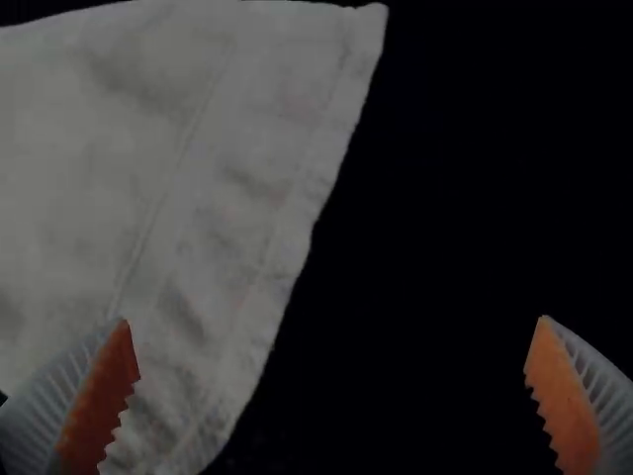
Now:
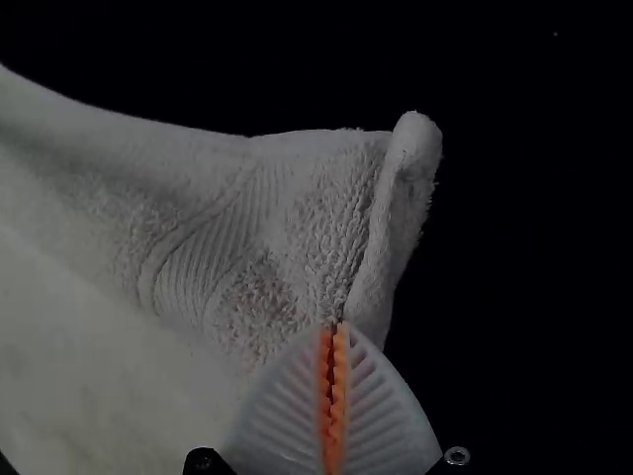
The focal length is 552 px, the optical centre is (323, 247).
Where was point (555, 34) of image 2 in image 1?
out of view
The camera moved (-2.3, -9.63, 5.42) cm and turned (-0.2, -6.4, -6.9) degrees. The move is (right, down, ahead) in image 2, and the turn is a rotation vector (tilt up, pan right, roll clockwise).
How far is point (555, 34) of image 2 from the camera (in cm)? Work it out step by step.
Match in image 1: out of view, so can't triangulate
Estimated depth ≈ 23.9 cm
